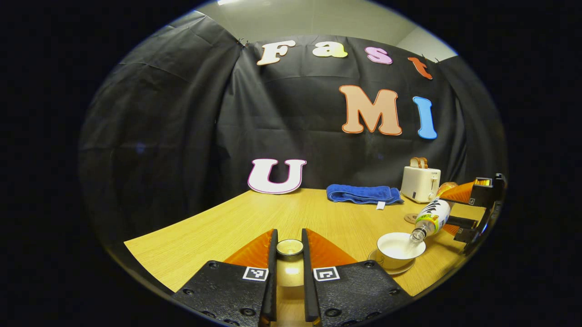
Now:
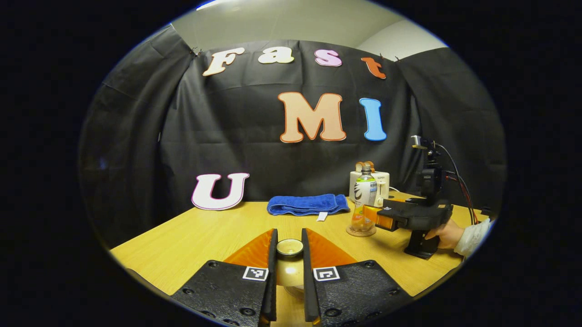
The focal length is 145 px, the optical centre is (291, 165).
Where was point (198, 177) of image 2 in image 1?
[254, 161]
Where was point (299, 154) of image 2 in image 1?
[358, 145]
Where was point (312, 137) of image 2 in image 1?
[371, 129]
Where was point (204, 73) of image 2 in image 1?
[258, 63]
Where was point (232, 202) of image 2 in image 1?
[290, 187]
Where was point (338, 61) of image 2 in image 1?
[389, 60]
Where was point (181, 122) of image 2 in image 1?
[238, 108]
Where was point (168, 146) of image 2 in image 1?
[225, 129]
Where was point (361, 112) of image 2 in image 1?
[415, 110]
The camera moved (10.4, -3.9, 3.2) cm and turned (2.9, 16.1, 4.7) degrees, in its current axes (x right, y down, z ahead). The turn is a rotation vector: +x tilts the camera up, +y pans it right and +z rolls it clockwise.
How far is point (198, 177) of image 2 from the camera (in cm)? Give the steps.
Same point in image 1: (254, 161)
Lens distortion: too large to triangulate
Estimated depth ≈ 77.1 cm
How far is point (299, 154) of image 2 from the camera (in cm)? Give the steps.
Same point in image 1: (358, 145)
Lens distortion: too large to triangulate
Estimated depth ≈ 81.8 cm
